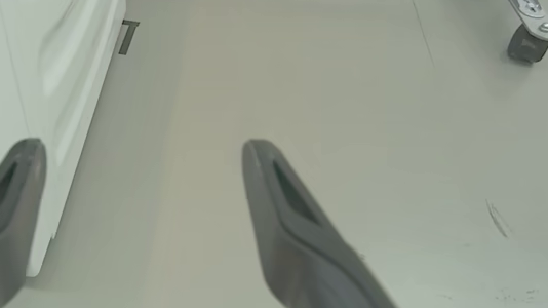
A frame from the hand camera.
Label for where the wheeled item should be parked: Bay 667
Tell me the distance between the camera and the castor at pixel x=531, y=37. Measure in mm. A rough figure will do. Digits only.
850
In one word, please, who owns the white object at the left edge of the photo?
Unknown
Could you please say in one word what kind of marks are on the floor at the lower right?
Scuffs
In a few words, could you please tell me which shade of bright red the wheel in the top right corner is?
It's dark, not red.
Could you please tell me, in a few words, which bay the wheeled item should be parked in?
Bay 667
